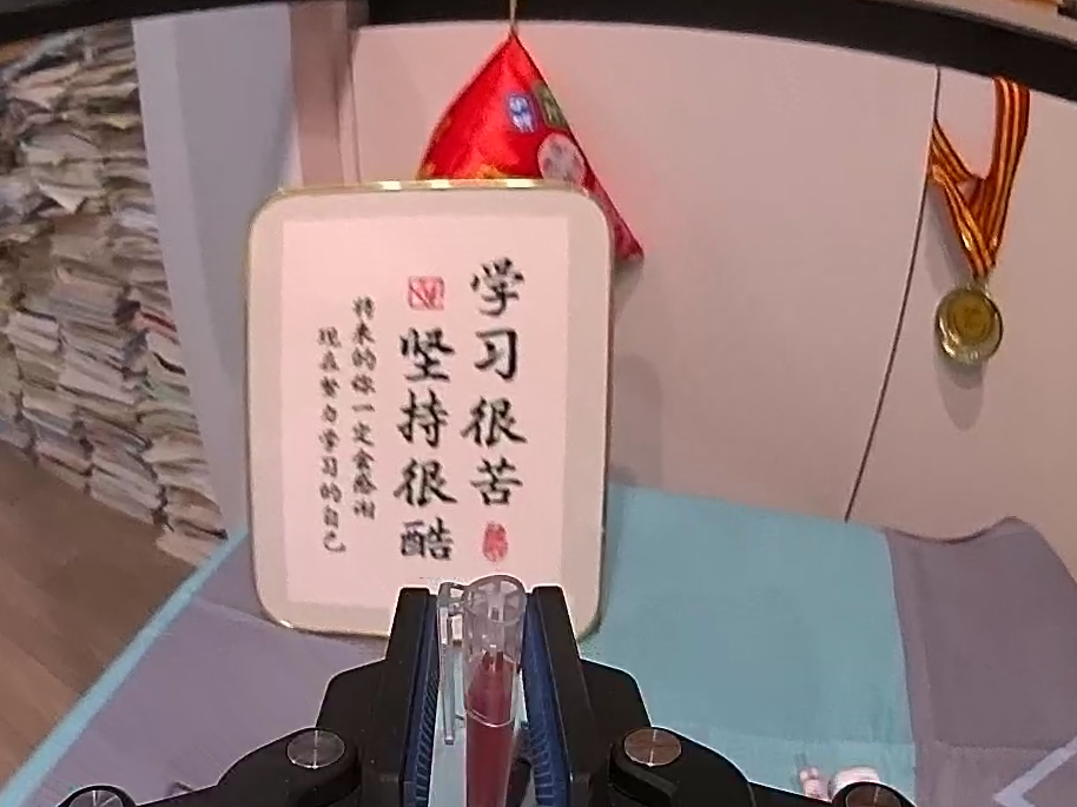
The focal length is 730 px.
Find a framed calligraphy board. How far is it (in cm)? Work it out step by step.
Pixel: (427, 331)
Edges: (249, 408), (607, 408)
Size in the image = 607 − 249 = 358 px
Actual size ≈ 18.7 cm
Distance from the camera = focal length × actual size ÷ size in the image = 730 × 18.7 ÷ 358 = 38.1 cm
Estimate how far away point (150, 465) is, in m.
1.154
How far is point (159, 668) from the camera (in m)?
0.358
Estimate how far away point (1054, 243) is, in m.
0.428
